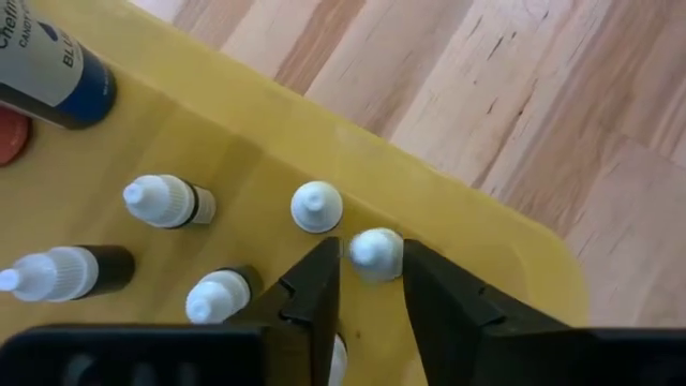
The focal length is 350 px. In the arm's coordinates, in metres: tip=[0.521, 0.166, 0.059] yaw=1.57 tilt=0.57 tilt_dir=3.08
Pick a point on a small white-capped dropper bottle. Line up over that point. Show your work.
Small white-capped dropper bottle: pixel (374, 254)
Going straight down, the gripper lands at: (374, 257)
Gap right in the picture ≈ 0.000 m
Gap up in the picture ≈ 0.001 m
Picture right, in the arm's axes = (cos(yaw), sin(yaw)) = (cos(1.57), sin(1.57)) = (0.001, 1.000)
Picture up, in the arm's axes = (-sin(yaw), cos(yaw)) = (-1.000, 0.001)
Move = gap right * picture right + gap up * picture up = 0.000 * (0.001, 1.000) + 0.001 * (-1.000, 0.001) = (-0.001, 0.000) m
Goal = tip + move = (0.521, 0.166) + (-0.001, 0.000) = (0.520, 0.166) m
Distance to move = sqrt((-0.001)^2 + 0.000^2) = 0.001 m
Already lined up (within 0.02 m)? 0.001 < 0.02, so yes
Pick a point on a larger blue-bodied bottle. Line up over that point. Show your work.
Larger blue-bodied bottle: pixel (48, 70)
Going straight down, the gripper lands at: (374, 257)
Gap right in the picture ≈ -0.110 m
Gap up in the picture ≈ 0.061 m
Picture right, in the arm's axes = (cos(yaw), sin(yaw)) = (cos(1.57), sin(1.57)) = (0.001, 1.000)
Picture up, in the arm's axes = (-sin(yaw), cos(yaw)) = (-1.000, 0.001)
Move = gap right * picture right + gap up * picture up = -0.110 * (0.001, 1.000) + 0.061 * (-1.000, 0.001) = (-0.061, -0.110) m
Goal = tip + move = (0.521, 0.166) + (-0.061, -0.110) = (0.460, 0.056) m
Distance to move = sqrt((-0.061)^2 + (-0.110)^2) = 0.126 m
Already lined up (within 0.02 m)? 0.126 >= 0.02, so no
